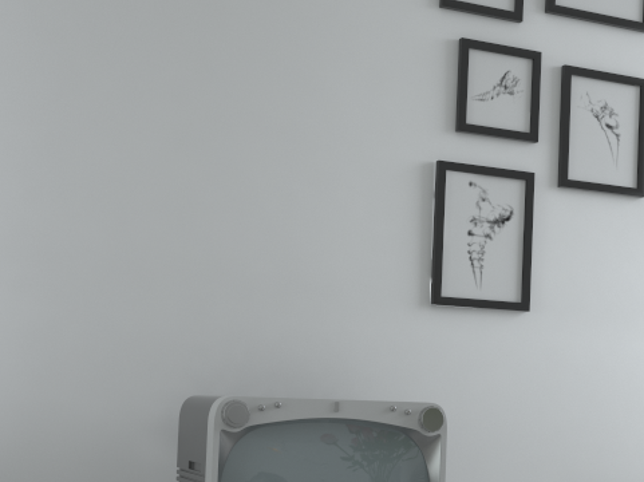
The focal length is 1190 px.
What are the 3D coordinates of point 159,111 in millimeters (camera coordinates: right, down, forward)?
(-306, -244, 2357)

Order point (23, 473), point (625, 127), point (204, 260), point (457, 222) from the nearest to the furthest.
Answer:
point (23, 473)
point (204, 260)
point (457, 222)
point (625, 127)

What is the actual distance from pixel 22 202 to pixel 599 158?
4.08 ft

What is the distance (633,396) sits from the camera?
2.64 meters

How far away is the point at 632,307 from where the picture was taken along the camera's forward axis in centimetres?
266

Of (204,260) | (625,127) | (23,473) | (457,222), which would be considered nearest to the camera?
(23,473)

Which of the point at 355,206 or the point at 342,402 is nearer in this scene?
the point at 342,402

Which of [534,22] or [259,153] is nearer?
[259,153]

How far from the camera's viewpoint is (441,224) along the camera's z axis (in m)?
2.51

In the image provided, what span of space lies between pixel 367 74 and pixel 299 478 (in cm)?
93

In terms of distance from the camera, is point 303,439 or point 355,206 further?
point 355,206

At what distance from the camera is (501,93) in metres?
2.60

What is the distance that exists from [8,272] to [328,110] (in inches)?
27.8

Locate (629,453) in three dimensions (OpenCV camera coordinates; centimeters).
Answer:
(70, 48, 262)

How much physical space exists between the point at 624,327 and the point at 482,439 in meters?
0.44

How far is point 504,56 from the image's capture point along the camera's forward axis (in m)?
2.61

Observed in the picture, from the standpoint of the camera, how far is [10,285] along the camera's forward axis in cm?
223

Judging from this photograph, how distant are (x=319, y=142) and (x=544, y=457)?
0.84 metres

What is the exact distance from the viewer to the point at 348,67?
250 cm

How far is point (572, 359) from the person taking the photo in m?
2.60

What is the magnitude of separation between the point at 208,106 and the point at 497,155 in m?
0.64

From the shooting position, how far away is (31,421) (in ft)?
7.26

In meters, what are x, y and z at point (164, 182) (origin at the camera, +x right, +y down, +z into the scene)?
(-0.30, -0.11, 2.34)
